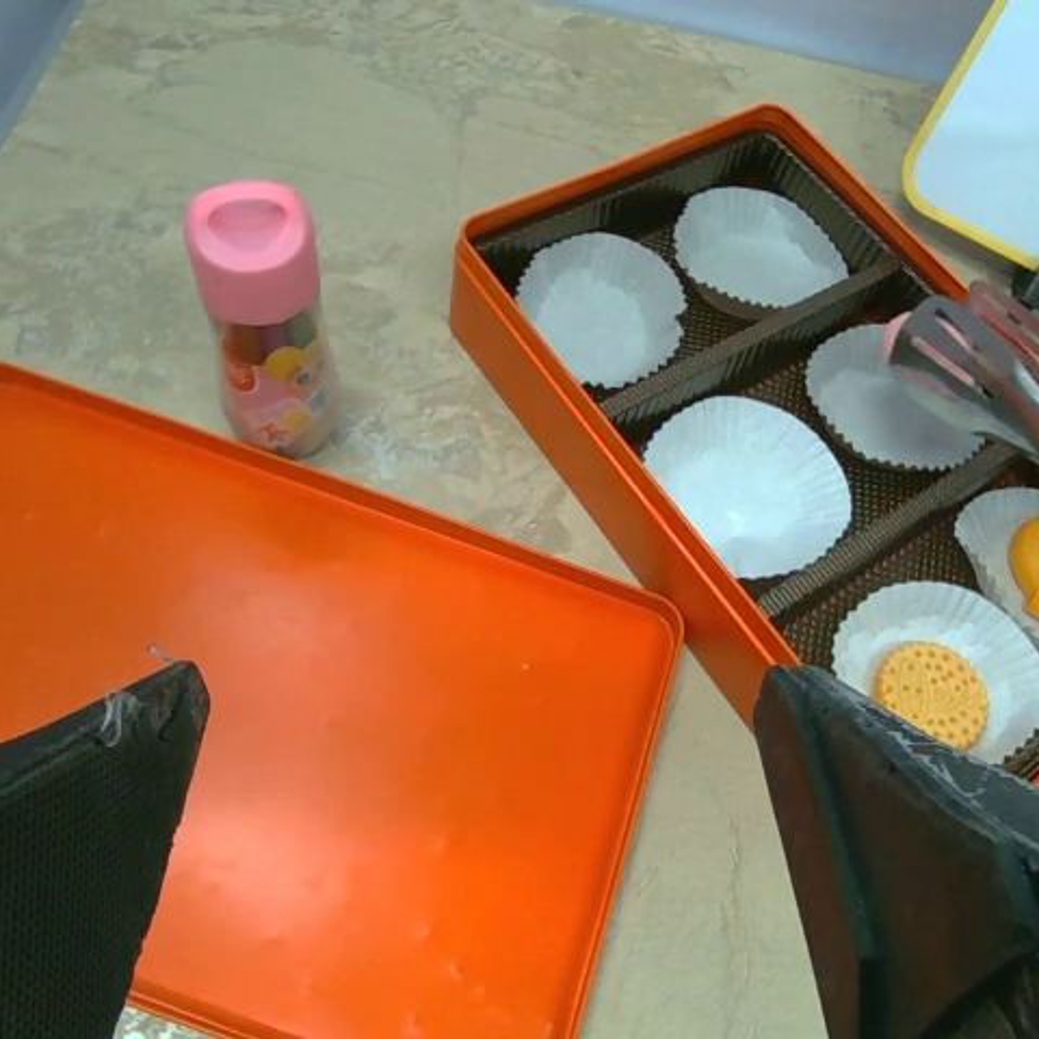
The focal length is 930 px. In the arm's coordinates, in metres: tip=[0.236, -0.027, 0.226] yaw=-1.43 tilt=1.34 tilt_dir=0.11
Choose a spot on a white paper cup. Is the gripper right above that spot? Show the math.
White paper cup: pixel (743, 466)
Spot straight below the gripper: (451, 883)
Offset right in the image ~ 0.123 m
Offset up in the image ~ 0.179 m
Image right, in the arm's axes = (cos(yaw), sin(yaw)) = (cos(-1.43), sin(-1.43)) = (0.140, -0.990)
Image up, in the arm's axes = (-sin(yaw), cos(yaw)) = (0.990, 0.140)
Move = offset right * image right + offset up * image up = 0.123 * (0.140, -0.990) + 0.179 * (0.990, 0.140) = (0.194, -0.097) m
Target = tip + move = (0.236, -0.027) + (0.194, -0.097) = (0.430, -0.124) m
Length of the move = sqrt(0.194**2 + (-0.097)**2) = 0.217 m
Lined up (within 0.02 m)? 0.217 >= 0.02, so no
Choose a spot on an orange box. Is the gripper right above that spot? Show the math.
Orange box: pixel (756, 150)
Spot straight below the gripper: (451, 883)
Offset right in the image ~ 0.139 m
Offset up in the image ~ 0.354 m
Image right, in the arm's axes = (cos(yaw), sin(yaw)) = (cos(-1.43), sin(-1.43)) = (0.140, -0.990)
Image up, in the arm's axes = (-sin(yaw), cos(yaw)) = (0.990, 0.140)
Move = offset right * image right + offset up * image up = 0.139 * (0.140, -0.990) + 0.354 * (0.990, 0.140) = (0.370, -0.088) m
Target = tip + move = (0.236, -0.027) + (0.370, -0.088) = (0.606, -0.115) m
Length of the move = sqrt(0.370**2 + (-0.088)**2) = 0.380 m
Lined up (within 0.02 m)? 0.380 >= 0.02, so no
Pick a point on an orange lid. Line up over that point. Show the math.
Orange lid: pixel (74, 542)
Spot straight below the gripper: (451, 883)
Offset right in the image ~ -0.158 m
Offset up in the image ~ 0.126 m
Image right, in the arm's axes = (cos(yaw), sin(yaw)) = (cos(-1.43), sin(-1.43)) = (0.140, -0.990)
Image up, in the arm's axes = (-sin(yaw), cos(yaw)) = (0.990, 0.140)
Move = offset right * image right + offset up * image up = -0.158 * (0.140, -0.990) + 0.126 * (0.990, 0.140) = (0.103, 0.174) m
Target = tip + move = (0.236, -0.027) + (0.103, 0.174) = (0.339, 0.147) m
Length of the move = sqrt(0.103**2 + 0.174**2) = 0.202 m
Lined up already (within 0.02 m)? 0.202 >= 0.02, so no
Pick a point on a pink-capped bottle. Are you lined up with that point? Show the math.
Pink-capped bottle: pixel (247, 215)
Spot straight below the gripper: (451, 883)
Offset right in the image ~ -0.081 m
Offset up in the image ~ 0.187 m
Image right, in the arm's axes = (cos(yaw), sin(yaw)) = (cos(-1.43), sin(-1.43)) = (0.140, -0.990)
Image up, in the arm's axes = (-sin(yaw), cos(yaw)) = (0.990, 0.140)
Move = offset right * image right + offset up * image up = -0.081 * (0.140, -0.990) + 0.187 * (0.990, 0.140) = (0.174, 0.106) m
Target = tip + move = (0.236, -0.027) + (0.174, 0.106) = (0.410, 0.079) m
Length of the move = sqrt(0.174**2 + 0.106**2) = 0.204 m
Lined up (within 0.02 m)? 0.204 >= 0.02, so no
